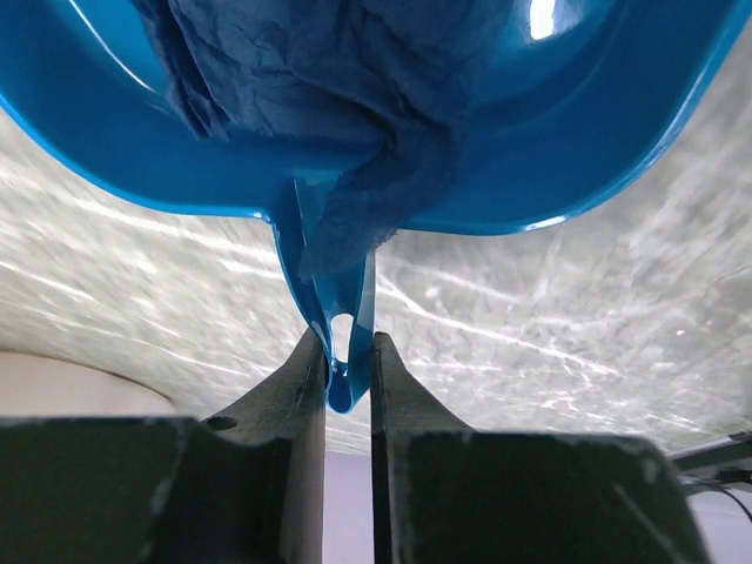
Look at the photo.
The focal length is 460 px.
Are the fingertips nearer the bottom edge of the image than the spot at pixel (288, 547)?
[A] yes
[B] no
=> [B]
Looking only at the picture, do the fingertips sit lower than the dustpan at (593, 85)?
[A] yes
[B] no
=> [A]
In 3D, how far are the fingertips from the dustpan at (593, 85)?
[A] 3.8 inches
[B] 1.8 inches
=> [A]
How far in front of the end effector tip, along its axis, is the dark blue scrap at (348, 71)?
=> 0.3 inches
